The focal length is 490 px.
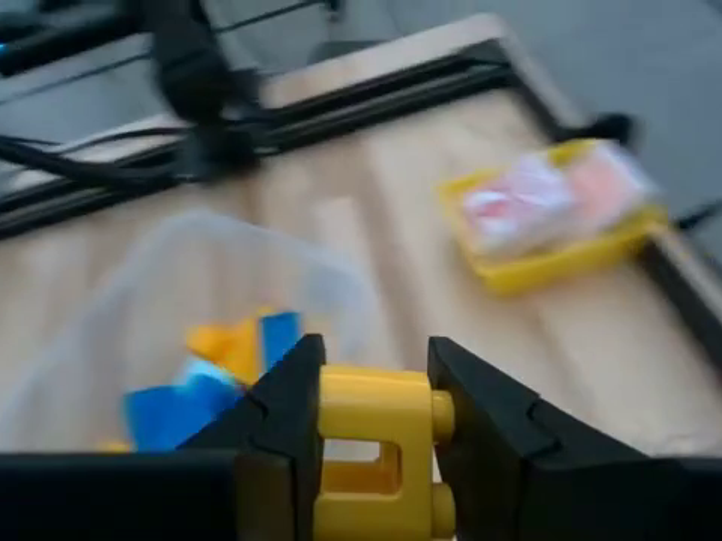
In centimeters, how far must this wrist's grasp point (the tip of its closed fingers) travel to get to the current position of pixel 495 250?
34.4

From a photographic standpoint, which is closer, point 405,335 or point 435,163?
point 405,335

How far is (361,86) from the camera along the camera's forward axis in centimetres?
64.8

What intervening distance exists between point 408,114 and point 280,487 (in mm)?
616

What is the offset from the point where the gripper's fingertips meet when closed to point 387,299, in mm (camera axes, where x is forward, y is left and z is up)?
(361, -20, -9)

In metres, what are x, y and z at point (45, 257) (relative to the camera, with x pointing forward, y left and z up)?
(0.588, 0.396, 0.016)

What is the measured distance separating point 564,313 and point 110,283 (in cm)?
47.6

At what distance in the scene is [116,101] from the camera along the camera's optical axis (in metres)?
2.061

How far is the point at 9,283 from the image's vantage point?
1.877ft

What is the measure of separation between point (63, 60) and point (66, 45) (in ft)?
0.102

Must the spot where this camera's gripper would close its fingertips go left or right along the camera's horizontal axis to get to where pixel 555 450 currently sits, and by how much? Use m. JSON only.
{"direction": "right", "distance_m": 0.020}

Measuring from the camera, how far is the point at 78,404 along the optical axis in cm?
45.7

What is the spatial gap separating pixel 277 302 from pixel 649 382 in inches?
12.81

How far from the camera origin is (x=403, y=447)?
8.1 centimetres

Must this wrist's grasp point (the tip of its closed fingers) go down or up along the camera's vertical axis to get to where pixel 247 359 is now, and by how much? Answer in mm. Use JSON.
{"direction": "down", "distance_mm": 51}

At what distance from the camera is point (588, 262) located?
438mm

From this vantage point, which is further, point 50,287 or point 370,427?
point 50,287

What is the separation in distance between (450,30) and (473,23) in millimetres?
33

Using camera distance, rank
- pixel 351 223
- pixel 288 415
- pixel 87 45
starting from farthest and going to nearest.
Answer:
1. pixel 87 45
2. pixel 351 223
3. pixel 288 415

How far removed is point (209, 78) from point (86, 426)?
0.379 metres

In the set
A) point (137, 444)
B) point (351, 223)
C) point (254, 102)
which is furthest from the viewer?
point (254, 102)

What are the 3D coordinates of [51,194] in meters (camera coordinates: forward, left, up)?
(0.631, 0.416, 0.102)

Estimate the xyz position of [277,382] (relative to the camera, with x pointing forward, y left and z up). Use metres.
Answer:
(0.079, 0.014, -0.018)

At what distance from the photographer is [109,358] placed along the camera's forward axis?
48.4cm

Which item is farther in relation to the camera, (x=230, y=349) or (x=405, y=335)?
(x=405, y=335)

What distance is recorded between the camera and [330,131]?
620mm

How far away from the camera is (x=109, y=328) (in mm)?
506
